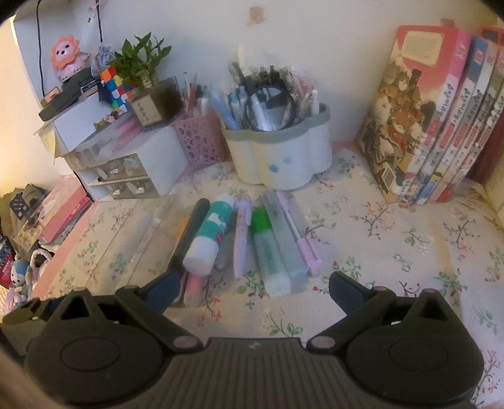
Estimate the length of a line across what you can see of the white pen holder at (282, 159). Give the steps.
Actual size ~ 13.8 cm
Opposite edges: (234, 165), (329, 140)
Apparent size = sqrt((329 - 234)**2 + (165 - 140)**2) = 98 px
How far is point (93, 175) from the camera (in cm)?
41.0
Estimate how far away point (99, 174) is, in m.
0.382
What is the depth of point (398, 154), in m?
0.229
